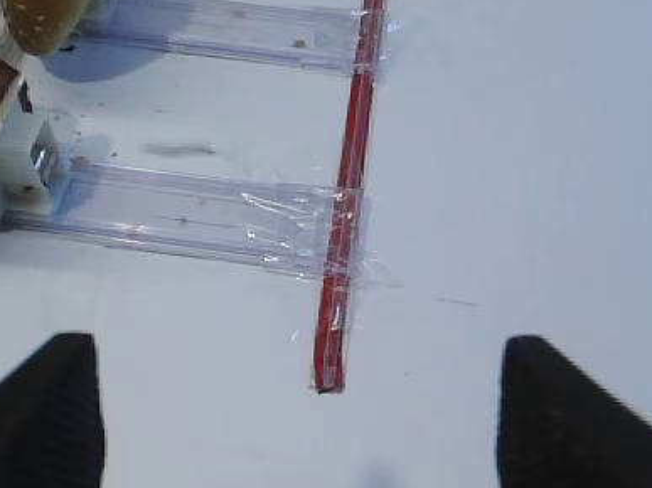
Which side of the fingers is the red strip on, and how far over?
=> Right: 13 mm.
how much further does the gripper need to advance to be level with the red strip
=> Approx. 168 mm.
